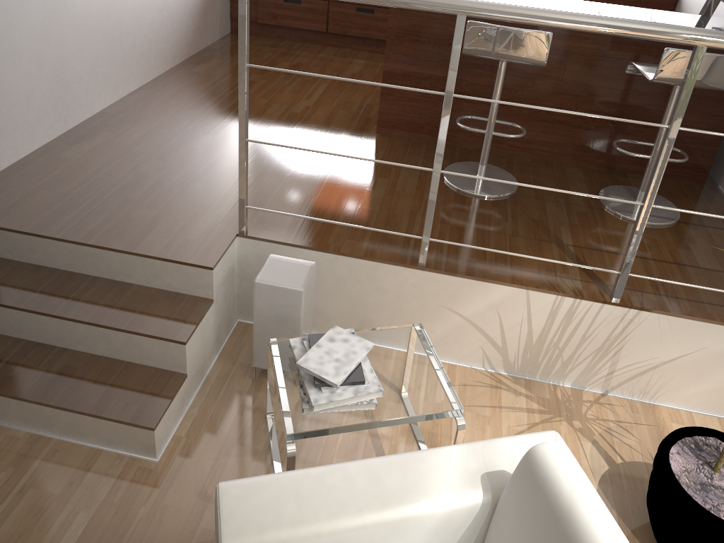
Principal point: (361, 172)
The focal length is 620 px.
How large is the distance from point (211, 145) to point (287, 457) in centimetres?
191

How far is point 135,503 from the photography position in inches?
77.0

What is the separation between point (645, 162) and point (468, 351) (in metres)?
1.61

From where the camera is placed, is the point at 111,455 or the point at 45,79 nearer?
the point at 111,455

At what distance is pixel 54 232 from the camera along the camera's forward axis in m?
2.45

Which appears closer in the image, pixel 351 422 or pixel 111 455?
pixel 351 422

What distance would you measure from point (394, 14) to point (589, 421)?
7.08 feet

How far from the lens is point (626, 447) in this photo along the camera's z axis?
2323mm

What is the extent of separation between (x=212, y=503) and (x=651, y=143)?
2.57 metres

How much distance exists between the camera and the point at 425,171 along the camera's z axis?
10.7 feet

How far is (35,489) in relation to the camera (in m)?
1.97

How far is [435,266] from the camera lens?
8.13 feet

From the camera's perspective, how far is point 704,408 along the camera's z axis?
2.50 m

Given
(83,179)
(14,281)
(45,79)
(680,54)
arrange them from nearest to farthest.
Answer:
(14,281)
(680,54)
(83,179)
(45,79)

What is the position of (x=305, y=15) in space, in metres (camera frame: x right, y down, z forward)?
(-0.47, -1.31, 5.16)

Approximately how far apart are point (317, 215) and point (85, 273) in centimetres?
97

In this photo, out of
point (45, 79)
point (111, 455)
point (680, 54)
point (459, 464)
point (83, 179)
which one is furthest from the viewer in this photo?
point (45, 79)

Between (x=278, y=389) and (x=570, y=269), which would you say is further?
(x=570, y=269)

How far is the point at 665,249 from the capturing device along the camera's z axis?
2755mm

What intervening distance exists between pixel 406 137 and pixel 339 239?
1195mm

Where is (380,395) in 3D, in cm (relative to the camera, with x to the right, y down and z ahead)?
(6, 68, 188)

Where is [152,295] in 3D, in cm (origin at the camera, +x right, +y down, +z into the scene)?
(-81, 48, 240)

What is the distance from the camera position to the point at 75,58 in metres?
3.27
